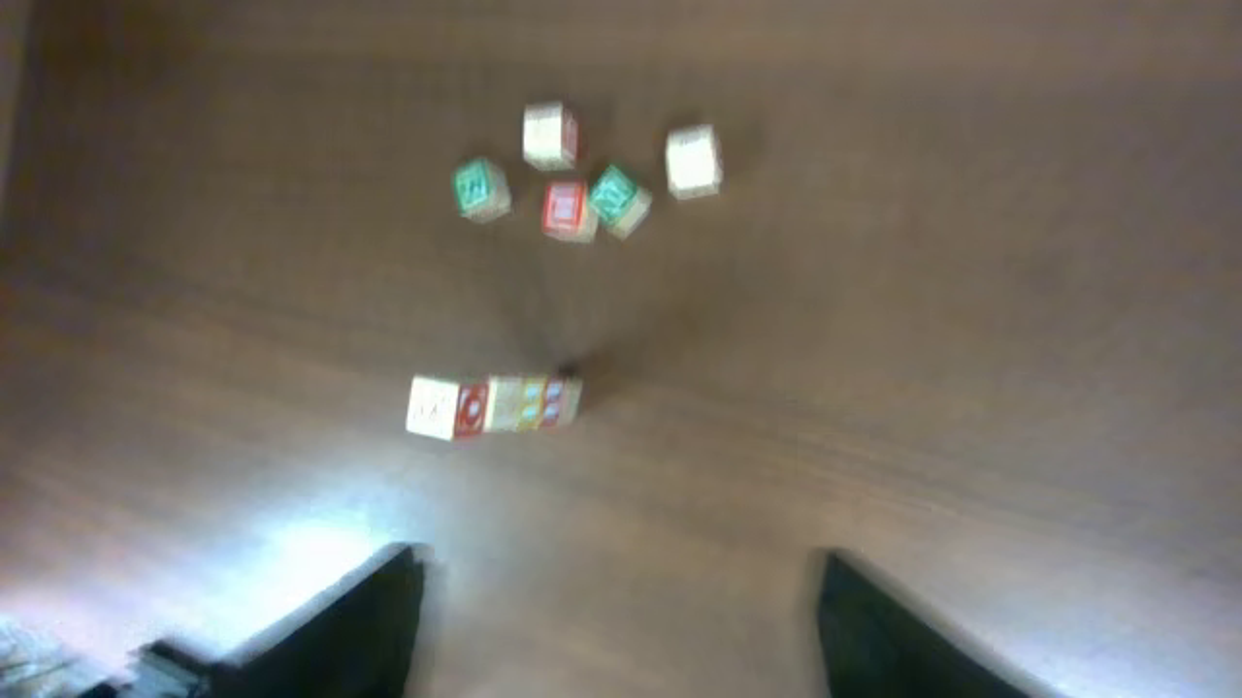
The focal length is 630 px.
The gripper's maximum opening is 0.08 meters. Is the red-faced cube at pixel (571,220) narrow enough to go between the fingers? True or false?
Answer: True
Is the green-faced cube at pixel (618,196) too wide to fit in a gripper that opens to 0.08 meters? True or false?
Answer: False
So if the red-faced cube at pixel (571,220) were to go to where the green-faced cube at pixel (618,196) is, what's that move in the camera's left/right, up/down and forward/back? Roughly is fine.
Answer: Right by 0.03 meters, then up by 0.01 meters, then back by 0.01 meters
